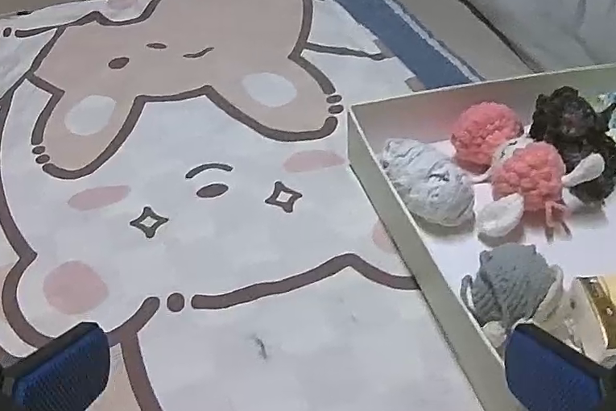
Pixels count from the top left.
Compared with the left side of the image, does the right side show less or more of the grey crochet toy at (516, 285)?

more

If this photo were rotated 90 degrees counterclockwise, would the grey crochet toy end up nearer the top or bottom?

top

